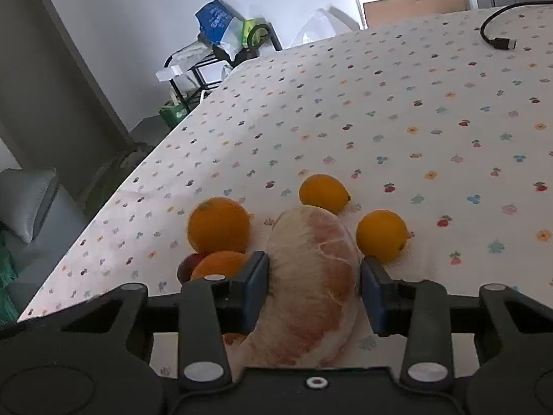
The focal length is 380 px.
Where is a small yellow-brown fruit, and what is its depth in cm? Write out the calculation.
Location: (381, 231)
Edge pixels: (358, 223), (404, 246)
Apparent size = sqrt((404 - 358)^2 + (246 - 223)^2) = 51 px
True size ≈ 2.5 cm
Depth = focal length * true size / apparent size = 380 * 2.5 / 51 = 18.6 cm
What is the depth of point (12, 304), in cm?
103.0
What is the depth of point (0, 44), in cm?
169.4
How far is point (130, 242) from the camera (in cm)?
28.3
